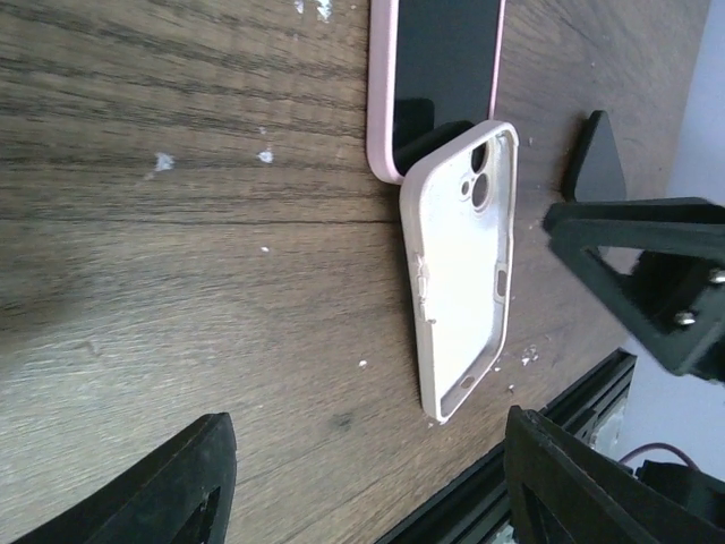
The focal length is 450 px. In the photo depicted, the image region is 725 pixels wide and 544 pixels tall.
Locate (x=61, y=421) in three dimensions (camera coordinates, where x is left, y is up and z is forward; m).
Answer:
(0.080, -0.038, 0.115)

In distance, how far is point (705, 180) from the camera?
598 millimetres

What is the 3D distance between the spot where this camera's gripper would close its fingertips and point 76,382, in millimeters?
80

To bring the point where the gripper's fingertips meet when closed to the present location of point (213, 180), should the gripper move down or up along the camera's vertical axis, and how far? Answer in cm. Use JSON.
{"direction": "up", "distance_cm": 6.3}

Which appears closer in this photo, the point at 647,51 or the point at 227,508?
the point at 227,508

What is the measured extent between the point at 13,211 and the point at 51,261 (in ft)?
0.04

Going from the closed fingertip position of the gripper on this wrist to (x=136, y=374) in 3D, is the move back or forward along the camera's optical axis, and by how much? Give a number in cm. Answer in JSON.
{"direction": "forward", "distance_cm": 3.2}

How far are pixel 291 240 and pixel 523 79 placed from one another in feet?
0.59

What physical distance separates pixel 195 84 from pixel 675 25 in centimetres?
53.6

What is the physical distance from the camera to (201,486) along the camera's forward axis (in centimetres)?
7.6

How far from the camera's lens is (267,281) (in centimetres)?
15.4

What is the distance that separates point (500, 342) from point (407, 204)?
146 mm

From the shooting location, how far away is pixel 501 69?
0.23 m

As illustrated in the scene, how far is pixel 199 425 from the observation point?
0.08 m

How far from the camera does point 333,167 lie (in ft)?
0.54

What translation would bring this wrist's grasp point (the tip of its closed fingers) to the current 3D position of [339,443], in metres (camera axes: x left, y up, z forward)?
(0.013, -0.042, 0.106)

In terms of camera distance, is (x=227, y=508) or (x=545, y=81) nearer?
(x=227, y=508)

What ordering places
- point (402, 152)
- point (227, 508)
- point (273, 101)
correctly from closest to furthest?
point (227, 508) < point (273, 101) < point (402, 152)

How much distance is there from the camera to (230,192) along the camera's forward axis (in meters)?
0.14

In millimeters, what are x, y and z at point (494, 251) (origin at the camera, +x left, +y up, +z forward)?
(-71, 14, 246)

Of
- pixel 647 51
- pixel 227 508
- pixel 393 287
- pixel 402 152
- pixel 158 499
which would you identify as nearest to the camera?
pixel 158 499

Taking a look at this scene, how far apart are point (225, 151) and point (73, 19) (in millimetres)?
46

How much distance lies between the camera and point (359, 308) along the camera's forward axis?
192 millimetres

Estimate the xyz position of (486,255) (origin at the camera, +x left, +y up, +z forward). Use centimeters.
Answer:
(-6.5, 1.1, 24.2)

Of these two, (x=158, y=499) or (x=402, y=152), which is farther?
(x=402, y=152)

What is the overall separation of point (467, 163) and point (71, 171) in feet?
0.49

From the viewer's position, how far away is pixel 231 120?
0.13 meters
